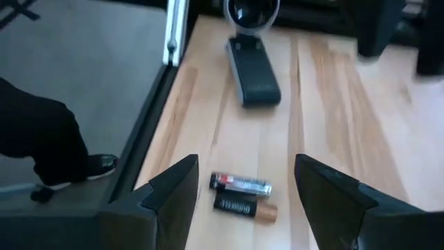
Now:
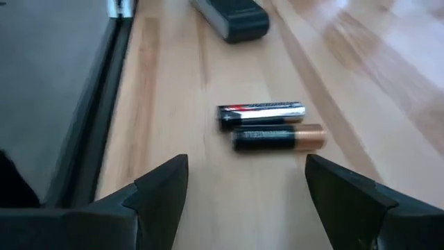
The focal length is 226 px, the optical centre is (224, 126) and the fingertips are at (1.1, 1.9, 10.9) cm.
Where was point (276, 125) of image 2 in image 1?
[246, 199]
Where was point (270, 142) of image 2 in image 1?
[237, 211]
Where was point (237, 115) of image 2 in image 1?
[222, 185]
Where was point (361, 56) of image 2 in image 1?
[350, 138]
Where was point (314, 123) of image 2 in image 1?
[273, 204]
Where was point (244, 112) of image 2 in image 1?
[227, 184]
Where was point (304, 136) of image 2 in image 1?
[261, 214]
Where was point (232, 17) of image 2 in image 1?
[249, 89]
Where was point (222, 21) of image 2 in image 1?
[241, 90]
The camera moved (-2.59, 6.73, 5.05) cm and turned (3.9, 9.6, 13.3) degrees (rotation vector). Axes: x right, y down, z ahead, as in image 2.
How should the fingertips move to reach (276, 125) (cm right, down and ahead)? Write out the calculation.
Match in image 1: (246, 199)
Lens distortion: small
Without the rotation = (246, 199) rotated by (-3.9, -9.6, -13.3) degrees = (227, 213)
Disparity in y = 213 - 125 = 88 px
Pixels from centre = 213 - 126 = 87 px
Depth = (focal length * move down - pixels from centre * move ahead) / disparity = (226 * 6.73 - 87 * 5.05) / 88 = (1520.98 - 439.35) / 88 = 1081.63 / 88 = 12.3 cm
Right of the camera = (x - centre x) * depth / focal length = (276 - 224) * 12.3 / 226 = 2.8 cm
Down from the camera = (y - centre y) * depth / focal length = (125 - 126) * 12.3 / 226 = -0.1 cm
From the fingertips = (right, down, depth) - fingertips = (2.8, -0.1, 12.3) - (1.1, 1.9, 10.9) = (1.7, -2.0, 1.4) cm
Between the fingers? no
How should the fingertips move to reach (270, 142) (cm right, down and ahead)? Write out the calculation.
Match in image 1: (237, 211)
Lens distortion: small
Without the rotation = (237, 211) rotated by (-3.9, -9.6, -13.3) degrees = (221, 228)
Disparity in y = 228 - 142 = 86 px
Pixels from centre = 228 - 126 = 102 px
Depth = (focal length * move down - pixels from centre * move ahead) / disparity = (226 * 6.73 - 102 * 5.05) / 86 = (1520.98 - 515.1) / 86 = 1005.88 / 86 = 11.7 cm
Right of the camera = (x - centre x) * depth / focal length = (270 - 224) * 11.7 / 226 = 2.4 cm
Down from the camera = (y - centre y) * depth / focal length = (142 - 126) * 11.7 / 226 = 0.8 cm
From the fingertips = (right, down, depth) - fingertips = (2.4, 0.8, 11.7) - (1.1, 1.9, 10.9) = (1.3, -1.1, 0.8) cm
Between the fingers? maybe
